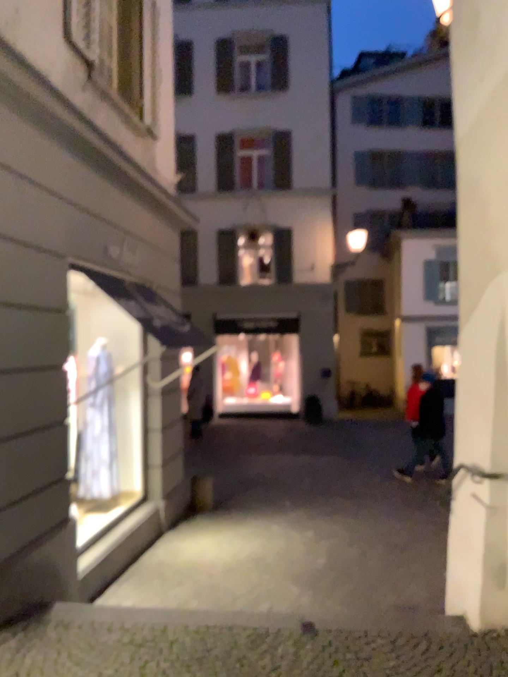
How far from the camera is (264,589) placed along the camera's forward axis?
189 inches

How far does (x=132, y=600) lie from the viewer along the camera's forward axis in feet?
15.4

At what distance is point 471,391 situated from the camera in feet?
11.0

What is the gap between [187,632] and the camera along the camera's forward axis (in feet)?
10.8

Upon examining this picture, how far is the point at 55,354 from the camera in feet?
13.3

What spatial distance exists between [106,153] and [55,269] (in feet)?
4.06

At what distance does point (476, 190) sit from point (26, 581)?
373 centimetres

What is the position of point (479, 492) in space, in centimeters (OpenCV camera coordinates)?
(125, 89, 316)

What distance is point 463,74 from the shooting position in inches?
143

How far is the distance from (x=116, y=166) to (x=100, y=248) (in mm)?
754

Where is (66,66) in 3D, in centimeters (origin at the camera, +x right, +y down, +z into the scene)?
(-147, -209, 450)

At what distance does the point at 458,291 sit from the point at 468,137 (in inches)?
37.2

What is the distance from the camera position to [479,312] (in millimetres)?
3363

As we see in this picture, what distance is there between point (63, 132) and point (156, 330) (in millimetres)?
1664

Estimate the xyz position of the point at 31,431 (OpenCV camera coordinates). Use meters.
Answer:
(-1.44, 0.65, 3.71)

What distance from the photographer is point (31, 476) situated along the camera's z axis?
12.2 feet

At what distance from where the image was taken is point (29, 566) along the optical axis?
369 cm

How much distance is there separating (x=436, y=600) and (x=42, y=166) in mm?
4046

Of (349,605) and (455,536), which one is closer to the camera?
(455,536)
